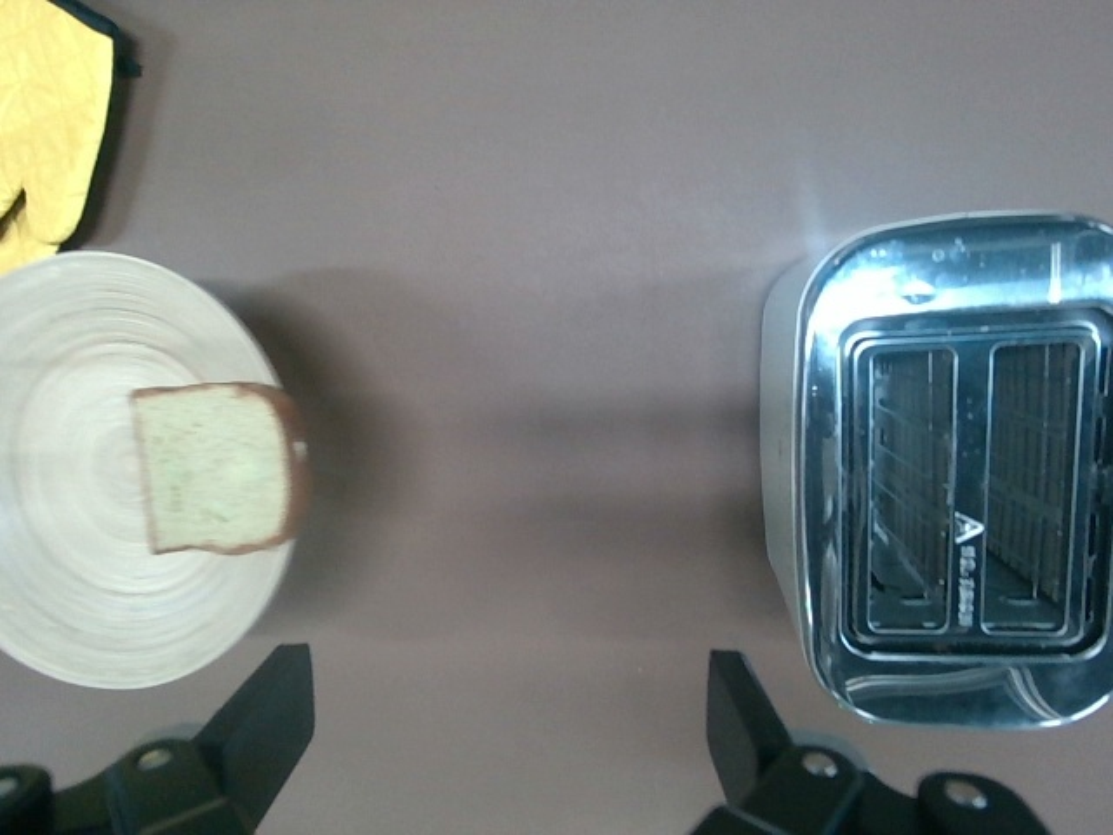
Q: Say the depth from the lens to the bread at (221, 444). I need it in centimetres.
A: 44
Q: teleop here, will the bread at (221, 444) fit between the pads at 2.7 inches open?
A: No
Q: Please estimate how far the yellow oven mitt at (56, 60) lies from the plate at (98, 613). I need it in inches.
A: 17
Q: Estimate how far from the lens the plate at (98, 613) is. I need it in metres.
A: 0.54
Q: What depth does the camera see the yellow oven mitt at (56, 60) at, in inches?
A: 21
